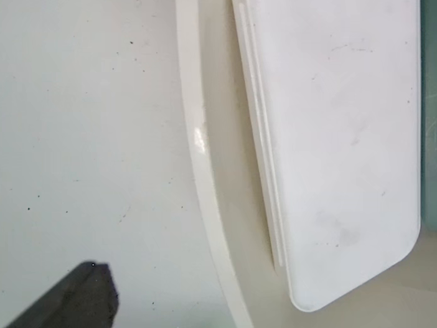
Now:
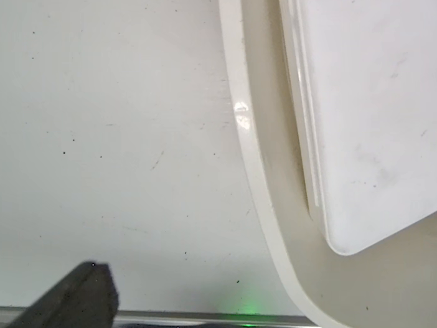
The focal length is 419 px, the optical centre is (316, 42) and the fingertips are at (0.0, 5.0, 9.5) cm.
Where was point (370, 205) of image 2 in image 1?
[332, 263]
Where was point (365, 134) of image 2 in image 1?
[327, 198]
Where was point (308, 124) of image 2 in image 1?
[272, 193]
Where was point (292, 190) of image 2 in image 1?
[257, 248]
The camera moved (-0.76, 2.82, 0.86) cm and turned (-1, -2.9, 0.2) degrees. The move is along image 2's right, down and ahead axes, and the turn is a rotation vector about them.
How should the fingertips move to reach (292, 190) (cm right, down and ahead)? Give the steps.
Match in image 1: (257, 248)
Lens distortion: small, but non-square pixels can throw off triangulation
Estimated depth ≈ 21.5 cm
Right of the camera ≈ -1.2 cm
Down from the camera ≈ 7.1 cm
Offset = (right, down, depth) - fingertips = (-1.2, 7.1, 21.5) - (0.0, 5.0, 9.5) = (-1.2, 2.1, 12.0) cm
Between the fingers? no
